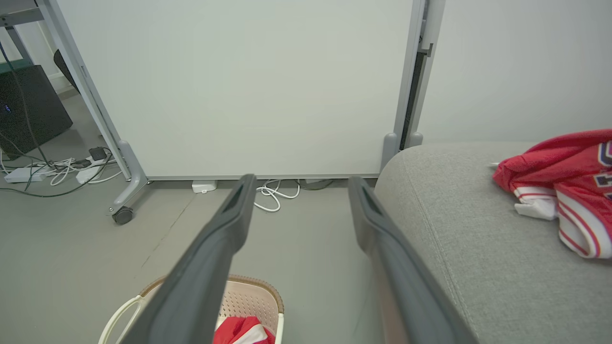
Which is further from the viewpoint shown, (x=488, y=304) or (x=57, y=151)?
(x=57, y=151)

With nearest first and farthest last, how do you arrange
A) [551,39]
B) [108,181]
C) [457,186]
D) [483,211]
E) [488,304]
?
[488,304] < [483,211] < [457,186] < [551,39] < [108,181]

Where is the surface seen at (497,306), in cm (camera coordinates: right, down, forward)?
(18.1, 12.7, 20.7)

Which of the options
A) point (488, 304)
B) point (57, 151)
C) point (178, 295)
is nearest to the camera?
point (178, 295)

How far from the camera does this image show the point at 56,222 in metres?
0.836

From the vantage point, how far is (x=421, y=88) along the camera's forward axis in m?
0.663

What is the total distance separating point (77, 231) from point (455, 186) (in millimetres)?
1147

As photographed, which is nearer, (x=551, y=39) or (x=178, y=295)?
(x=178, y=295)

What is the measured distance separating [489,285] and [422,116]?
0.594 meters

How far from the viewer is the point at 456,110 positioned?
692mm

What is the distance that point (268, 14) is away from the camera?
58.7 cm

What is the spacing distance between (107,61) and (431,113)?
3.253ft

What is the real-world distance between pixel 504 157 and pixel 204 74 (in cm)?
74.6

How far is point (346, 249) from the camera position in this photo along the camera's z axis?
68.1 centimetres

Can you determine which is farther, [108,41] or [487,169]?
[108,41]

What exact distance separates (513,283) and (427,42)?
1.966 ft

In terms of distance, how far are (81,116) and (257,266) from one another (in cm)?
225.2

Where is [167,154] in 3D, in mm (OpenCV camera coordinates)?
(-504, -57, 856)

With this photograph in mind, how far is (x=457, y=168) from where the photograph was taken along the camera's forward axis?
1.233 ft

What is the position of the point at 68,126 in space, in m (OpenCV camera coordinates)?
(-1.808, -0.332, 1.705)

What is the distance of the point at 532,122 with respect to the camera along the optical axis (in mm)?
691

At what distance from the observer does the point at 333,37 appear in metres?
0.608

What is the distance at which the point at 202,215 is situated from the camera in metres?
0.829
